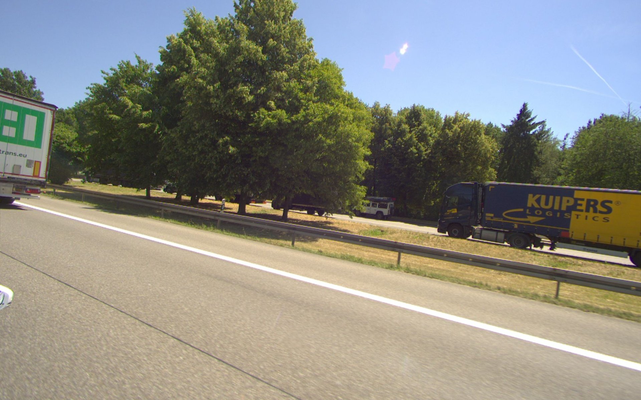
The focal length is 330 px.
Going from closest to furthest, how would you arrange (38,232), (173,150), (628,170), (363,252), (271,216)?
(38,232) < (363,252) < (173,150) < (271,216) < (628,170)

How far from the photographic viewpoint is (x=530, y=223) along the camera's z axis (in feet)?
65.0

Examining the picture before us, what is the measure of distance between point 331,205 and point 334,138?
180 inches

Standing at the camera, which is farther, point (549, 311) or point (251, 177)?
point (251, 177)

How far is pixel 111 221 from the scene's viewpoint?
1256 centimetres

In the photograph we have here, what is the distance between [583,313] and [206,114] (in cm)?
1877

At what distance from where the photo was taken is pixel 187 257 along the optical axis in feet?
25.1

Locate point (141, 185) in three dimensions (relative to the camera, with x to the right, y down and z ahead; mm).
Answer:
(-13452, -1654, 24551)

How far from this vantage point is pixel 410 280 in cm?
820

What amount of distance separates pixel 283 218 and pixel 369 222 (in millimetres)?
9795

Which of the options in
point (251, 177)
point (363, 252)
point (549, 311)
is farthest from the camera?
point (251, 177)

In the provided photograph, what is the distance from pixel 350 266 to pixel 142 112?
20.0m

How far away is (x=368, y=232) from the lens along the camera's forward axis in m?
22.2

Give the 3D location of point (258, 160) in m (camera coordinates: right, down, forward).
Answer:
(-3.50, -2.57, 18.15)

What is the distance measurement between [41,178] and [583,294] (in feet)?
64.5

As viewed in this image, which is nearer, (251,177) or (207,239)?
(207,239)

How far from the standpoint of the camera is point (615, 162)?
115 feet

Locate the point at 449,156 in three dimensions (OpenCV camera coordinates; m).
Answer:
(14.18, -5.58, 36.59)

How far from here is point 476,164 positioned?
118ft

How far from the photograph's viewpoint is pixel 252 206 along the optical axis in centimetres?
3256

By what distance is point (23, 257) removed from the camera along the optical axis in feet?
18.9

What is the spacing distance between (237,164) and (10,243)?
13113mm
